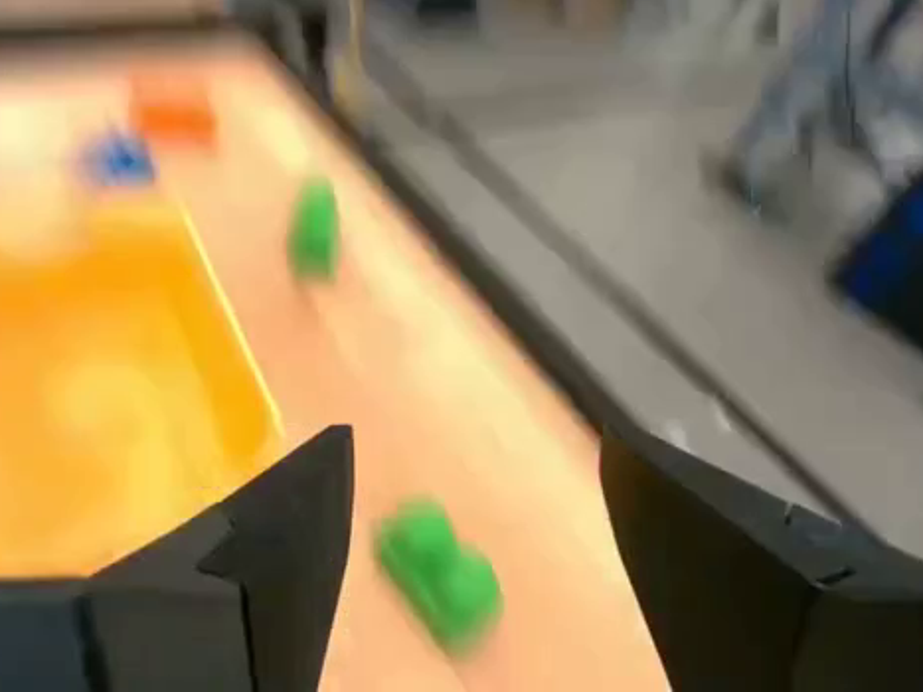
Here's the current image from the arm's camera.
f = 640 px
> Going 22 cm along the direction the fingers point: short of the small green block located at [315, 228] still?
Yes.
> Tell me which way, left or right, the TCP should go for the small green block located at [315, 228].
left
